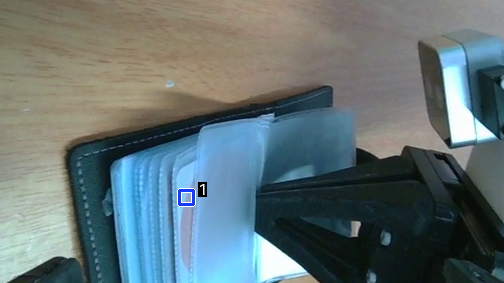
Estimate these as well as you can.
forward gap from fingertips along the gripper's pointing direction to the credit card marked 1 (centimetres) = 6
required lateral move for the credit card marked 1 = left
